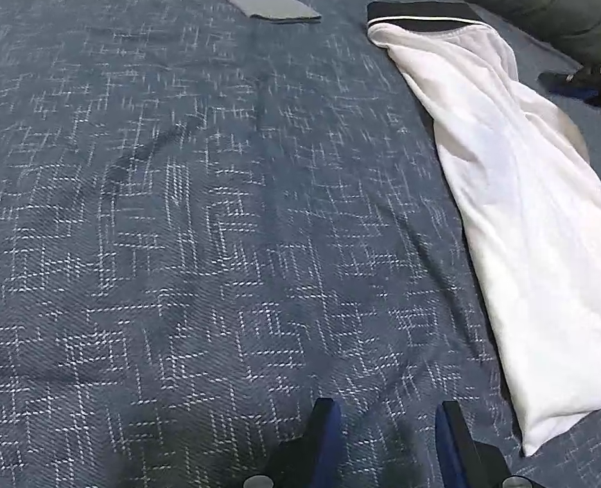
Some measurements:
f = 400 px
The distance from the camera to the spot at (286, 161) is 19.6 cm.
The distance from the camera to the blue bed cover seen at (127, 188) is 15.6 cm.
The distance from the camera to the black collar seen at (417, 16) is 31.1 cm.
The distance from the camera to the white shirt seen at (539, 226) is 22.0 cm.
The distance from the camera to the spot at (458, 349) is 17.1 cm.
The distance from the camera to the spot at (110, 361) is 12.0 cm.
